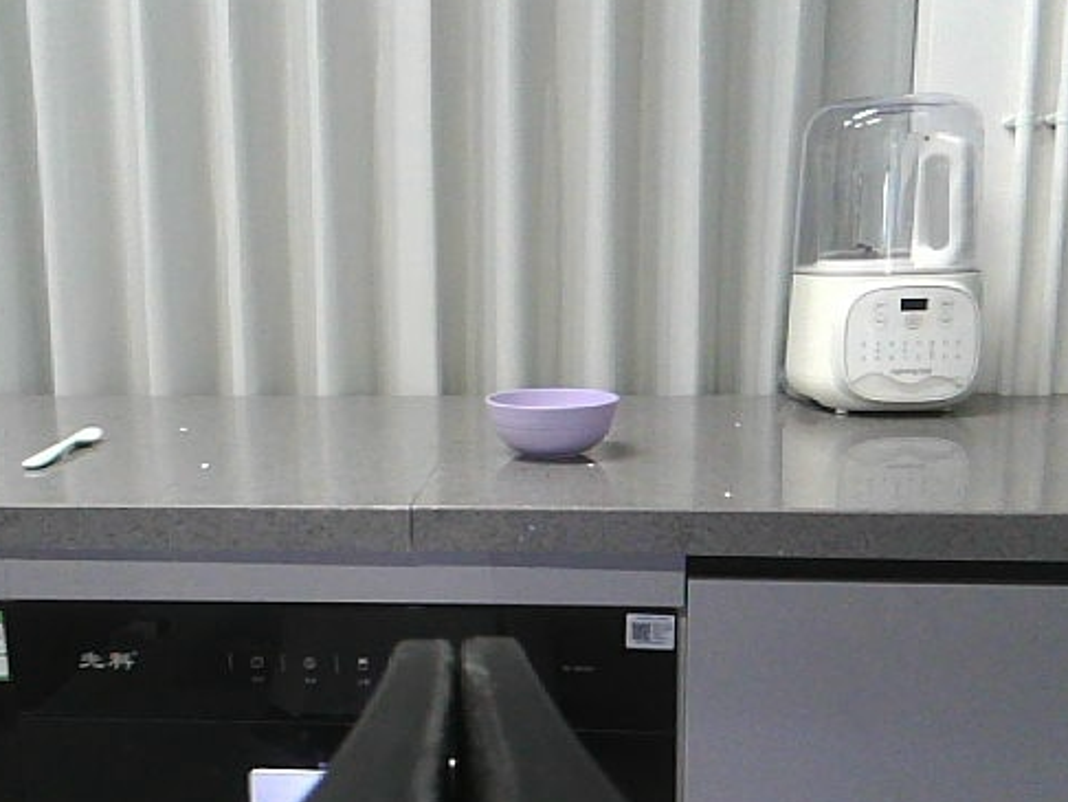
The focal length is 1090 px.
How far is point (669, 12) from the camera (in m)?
1.397
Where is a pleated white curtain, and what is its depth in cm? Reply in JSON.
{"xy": [310, 174], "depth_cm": 148.9}
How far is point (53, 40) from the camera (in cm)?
150.6
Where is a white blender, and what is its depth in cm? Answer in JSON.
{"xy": [884, 253], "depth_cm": 129.0}
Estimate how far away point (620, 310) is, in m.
1.481
